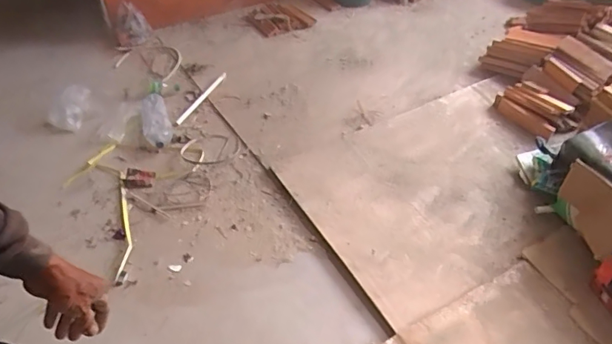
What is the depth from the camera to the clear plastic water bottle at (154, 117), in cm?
183.8
